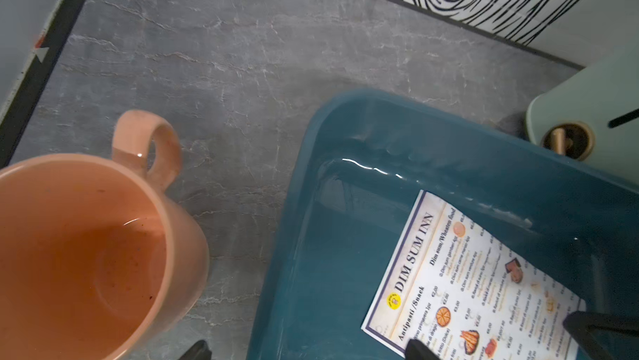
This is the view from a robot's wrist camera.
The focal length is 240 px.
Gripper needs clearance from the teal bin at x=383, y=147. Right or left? left
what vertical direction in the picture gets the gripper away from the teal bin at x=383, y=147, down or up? down
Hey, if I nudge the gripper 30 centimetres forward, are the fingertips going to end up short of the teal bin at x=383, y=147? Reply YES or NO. NO.
